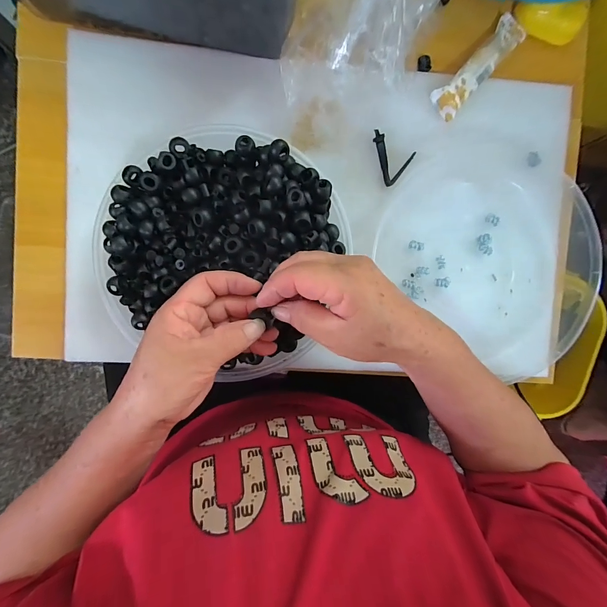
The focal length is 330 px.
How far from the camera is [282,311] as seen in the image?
9.06 inches

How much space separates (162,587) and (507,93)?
505 mm

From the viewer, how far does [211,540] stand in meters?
0.190

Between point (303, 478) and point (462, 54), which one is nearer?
point (303, 478)

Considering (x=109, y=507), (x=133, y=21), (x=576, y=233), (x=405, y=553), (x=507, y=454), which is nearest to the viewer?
(x=405, y=553)

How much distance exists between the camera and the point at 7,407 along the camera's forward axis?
0.879 metres

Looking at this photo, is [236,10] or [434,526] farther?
[236,10]

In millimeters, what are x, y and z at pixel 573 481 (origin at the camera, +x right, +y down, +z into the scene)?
(218, 144, 263)

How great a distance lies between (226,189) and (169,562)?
28.2 cm

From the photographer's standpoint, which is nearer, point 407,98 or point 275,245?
point 275,245

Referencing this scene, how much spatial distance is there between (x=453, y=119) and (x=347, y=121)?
11.5cm

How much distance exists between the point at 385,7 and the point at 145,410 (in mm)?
355

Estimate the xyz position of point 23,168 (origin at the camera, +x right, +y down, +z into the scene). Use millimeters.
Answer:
(-289, -139, 336)

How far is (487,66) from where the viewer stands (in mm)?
343

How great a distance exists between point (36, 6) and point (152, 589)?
19.59 inches

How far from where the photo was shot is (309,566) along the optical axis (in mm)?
190

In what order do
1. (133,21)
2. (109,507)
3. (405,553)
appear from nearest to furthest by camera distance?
1. (405,553)
2. (109,507)
3. (133,21)

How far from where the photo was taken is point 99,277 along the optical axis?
0.290 meters

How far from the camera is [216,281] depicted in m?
0.234

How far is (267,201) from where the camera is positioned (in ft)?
0.938

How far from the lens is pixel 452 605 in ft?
0.591

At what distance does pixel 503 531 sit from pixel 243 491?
183 millimetres

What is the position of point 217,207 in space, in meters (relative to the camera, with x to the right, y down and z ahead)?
(-0.077, -0.085, 0.289)
